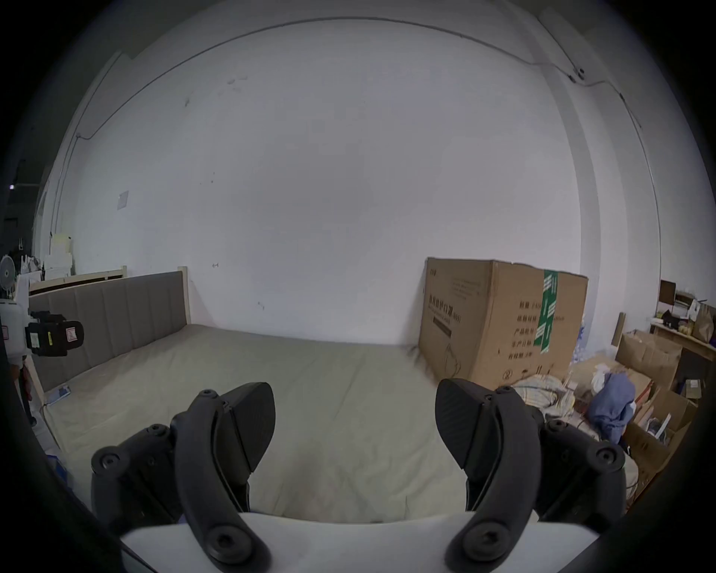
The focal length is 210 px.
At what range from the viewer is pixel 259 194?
3.519 ft

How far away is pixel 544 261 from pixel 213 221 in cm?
223.1

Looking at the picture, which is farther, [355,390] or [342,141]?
[342,141]

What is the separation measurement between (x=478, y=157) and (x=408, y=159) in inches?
18.45

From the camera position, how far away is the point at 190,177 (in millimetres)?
1042

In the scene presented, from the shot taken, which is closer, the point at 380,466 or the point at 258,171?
the point at 380,466

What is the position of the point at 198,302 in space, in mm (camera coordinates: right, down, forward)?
(-1073, 102, 1158)

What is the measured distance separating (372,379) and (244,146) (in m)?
1.501

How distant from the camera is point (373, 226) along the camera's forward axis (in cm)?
109.8

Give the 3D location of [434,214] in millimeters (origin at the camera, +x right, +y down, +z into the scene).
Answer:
(423, -404, 1084)

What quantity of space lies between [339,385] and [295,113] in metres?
1.504

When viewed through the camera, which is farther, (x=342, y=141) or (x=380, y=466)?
(x=342, y=141)

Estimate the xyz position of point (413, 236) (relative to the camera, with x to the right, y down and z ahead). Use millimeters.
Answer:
(299, -273, 1104)

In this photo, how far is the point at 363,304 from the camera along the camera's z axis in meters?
1.156

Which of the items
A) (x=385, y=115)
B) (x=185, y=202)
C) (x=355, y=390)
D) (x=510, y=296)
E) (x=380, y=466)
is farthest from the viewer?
(x=185, y=202)

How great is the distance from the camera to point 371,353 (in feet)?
3.401

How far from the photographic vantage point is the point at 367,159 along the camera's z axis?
104.3cm

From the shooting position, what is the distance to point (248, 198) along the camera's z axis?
3.525 feet

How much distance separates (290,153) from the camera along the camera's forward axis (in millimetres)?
1038

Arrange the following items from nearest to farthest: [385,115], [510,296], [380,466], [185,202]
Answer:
[380,466] → [510,296] → [385,115] → [185,202]

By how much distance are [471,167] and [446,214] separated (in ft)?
1.222

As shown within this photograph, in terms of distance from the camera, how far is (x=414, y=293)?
3.771ft

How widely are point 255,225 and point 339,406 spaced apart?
3.381 ft
